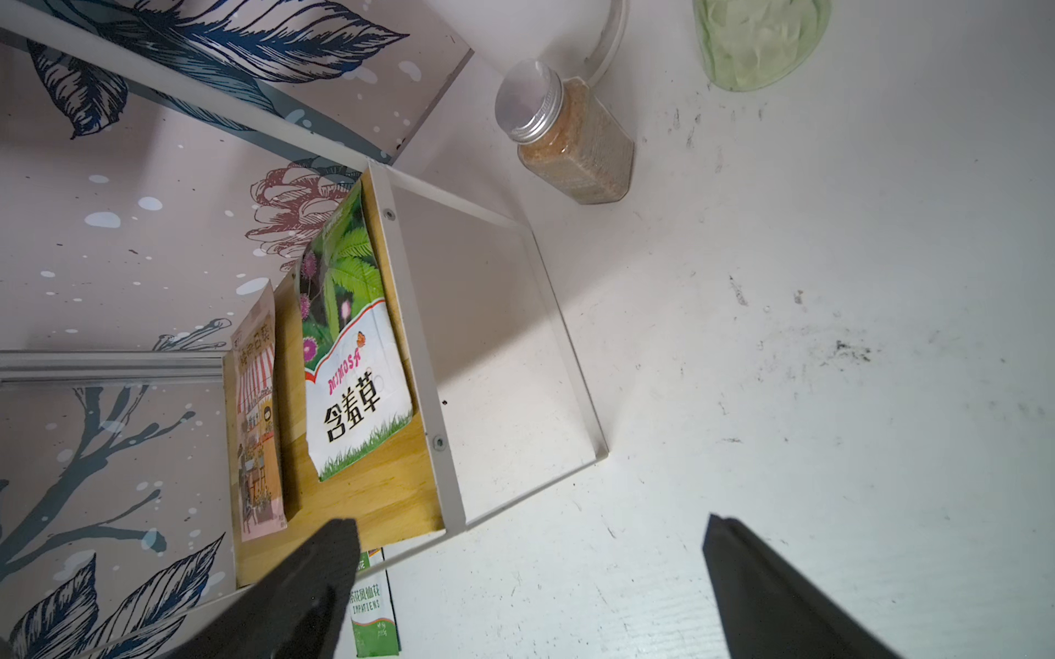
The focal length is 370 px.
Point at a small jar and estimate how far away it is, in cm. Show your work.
Location: (577, 149)
Opposite edges: (511, 69), (616, 200)
Size in pixels = √((616 − 511)² + (200 − 69)²) = 168 px
Physical size ≈ 11.6 cm
Distance from the camera = focal length × physical size / size in pixels = 370 × 11.6 / 168 = 25.5 cm
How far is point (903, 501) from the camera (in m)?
0.195
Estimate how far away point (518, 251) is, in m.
0.363
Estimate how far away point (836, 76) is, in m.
0.224
